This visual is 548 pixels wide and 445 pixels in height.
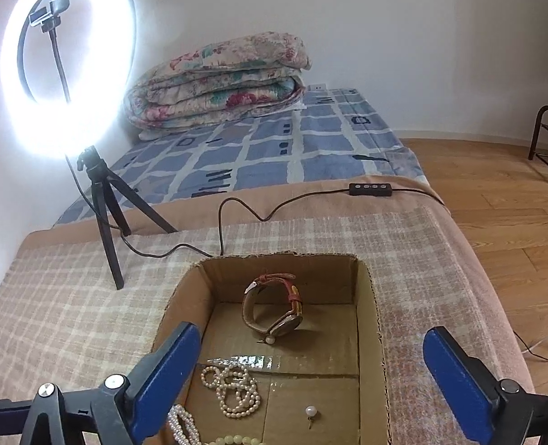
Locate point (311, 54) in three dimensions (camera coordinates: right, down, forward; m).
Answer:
(0.164, -0.873, 1.246)

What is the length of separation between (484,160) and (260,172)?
1276 mm

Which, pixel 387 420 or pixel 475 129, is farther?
pixel 475 129

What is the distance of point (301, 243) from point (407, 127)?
4.585ft

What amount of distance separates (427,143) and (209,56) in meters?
1.21

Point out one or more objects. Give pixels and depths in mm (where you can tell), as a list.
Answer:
- black tripod [98, 173]: 334 mm
- beige plaid blanket [59, 306]

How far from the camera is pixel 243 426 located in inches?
7.19

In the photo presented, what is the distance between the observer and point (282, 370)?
21.9cm

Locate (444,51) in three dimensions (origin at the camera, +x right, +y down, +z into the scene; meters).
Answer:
(0.873, -0.962, 1.089)

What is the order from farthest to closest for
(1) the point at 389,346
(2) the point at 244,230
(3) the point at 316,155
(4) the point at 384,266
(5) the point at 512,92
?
1. (5) the point at 512,92
2. (3) the point at 316,155
3. (2) the point at 244,230
4. (4) the point at 384,266
5. (1) the point at 389,346

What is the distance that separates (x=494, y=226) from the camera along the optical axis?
2.478 feet

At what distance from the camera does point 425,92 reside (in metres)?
1.26

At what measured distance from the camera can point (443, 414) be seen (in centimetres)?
15.1

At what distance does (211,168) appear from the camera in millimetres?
674

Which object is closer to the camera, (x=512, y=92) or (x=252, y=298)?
(x=252, y=298)

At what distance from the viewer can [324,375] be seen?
20.7 centimetres

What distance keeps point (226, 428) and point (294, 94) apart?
1017mm

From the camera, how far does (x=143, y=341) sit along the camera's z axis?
0.27 metres
